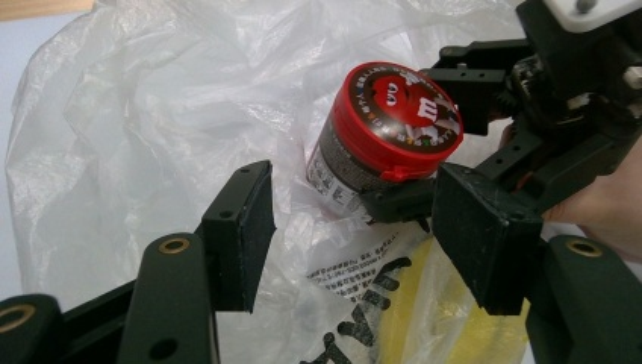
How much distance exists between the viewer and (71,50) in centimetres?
22.6

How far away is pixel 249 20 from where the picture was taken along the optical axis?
28.1cm

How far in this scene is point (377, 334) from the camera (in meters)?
0.18

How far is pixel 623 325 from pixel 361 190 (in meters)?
0.13

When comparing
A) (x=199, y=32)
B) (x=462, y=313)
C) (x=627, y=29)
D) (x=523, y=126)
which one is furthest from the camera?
(x=199, y=32)

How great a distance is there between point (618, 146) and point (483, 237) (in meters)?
0.12

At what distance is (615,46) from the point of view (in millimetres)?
120

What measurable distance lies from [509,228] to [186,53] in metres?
0.25

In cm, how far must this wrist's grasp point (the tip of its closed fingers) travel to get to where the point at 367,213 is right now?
8.1

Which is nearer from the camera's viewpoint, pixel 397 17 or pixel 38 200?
pixel 38 200

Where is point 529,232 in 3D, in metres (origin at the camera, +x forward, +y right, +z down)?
(0.066, 0.042, 0.010)

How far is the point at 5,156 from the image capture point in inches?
7.18

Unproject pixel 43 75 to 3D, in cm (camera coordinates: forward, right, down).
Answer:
(21.2, -18.1, -7.0)

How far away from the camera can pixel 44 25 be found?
0.761 ft

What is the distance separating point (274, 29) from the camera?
0.28m

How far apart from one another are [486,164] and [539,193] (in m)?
0.03

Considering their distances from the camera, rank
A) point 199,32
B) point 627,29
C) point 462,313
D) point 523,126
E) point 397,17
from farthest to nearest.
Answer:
point 397,17, point 199,32, point 462,313, point 523,126, point 627,29

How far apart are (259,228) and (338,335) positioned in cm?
11.4

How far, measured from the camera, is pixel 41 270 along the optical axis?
0.16 metres

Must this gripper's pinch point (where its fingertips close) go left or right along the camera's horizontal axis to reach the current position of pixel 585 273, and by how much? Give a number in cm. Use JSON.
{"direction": "right", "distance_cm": 3.6}

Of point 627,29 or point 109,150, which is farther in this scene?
point 109,150

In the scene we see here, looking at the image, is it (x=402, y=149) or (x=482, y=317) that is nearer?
(x=402, y=149)

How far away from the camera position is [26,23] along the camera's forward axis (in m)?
0.23

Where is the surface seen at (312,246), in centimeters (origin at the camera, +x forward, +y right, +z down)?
(18.6, -0.5, 3.6)

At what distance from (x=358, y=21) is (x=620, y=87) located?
24.6 centimetres

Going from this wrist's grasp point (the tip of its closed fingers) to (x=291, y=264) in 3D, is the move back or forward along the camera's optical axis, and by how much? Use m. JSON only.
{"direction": "forward", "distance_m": 0.067}

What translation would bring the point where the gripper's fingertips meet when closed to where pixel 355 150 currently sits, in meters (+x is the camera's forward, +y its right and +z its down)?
(0.043, 0.006, -0.022)
